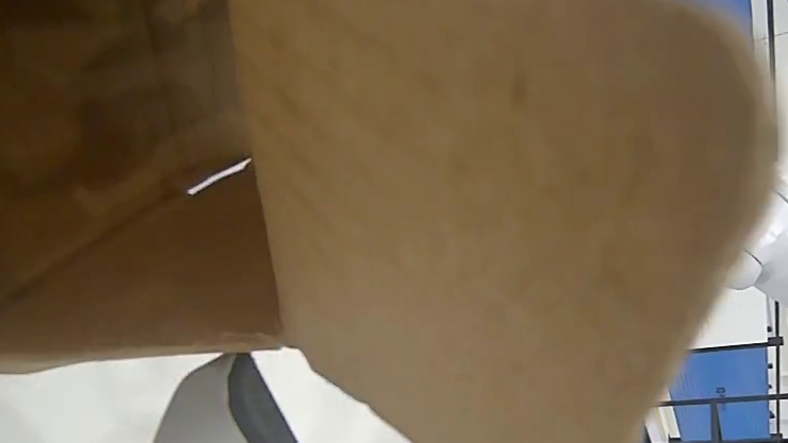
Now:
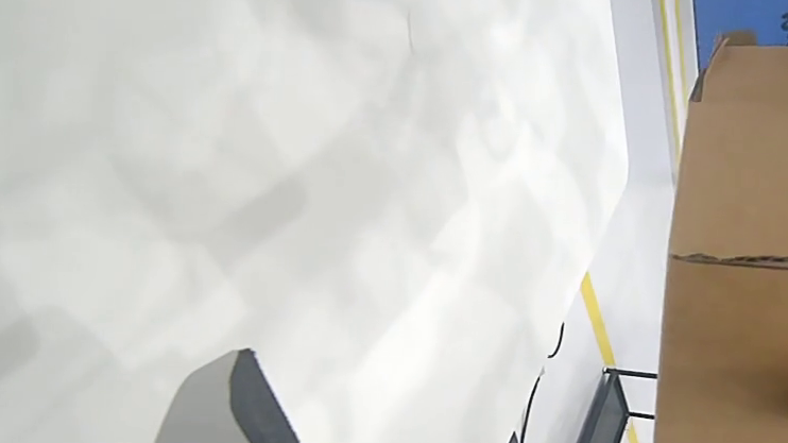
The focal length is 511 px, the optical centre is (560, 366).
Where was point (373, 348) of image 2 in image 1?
hidden
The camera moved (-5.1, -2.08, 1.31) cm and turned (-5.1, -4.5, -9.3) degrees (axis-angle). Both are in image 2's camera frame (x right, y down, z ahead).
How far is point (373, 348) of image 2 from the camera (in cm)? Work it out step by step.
Same point in image 1: hidden, so can't triangulate
Estimated depth ≈ 28.5 cm
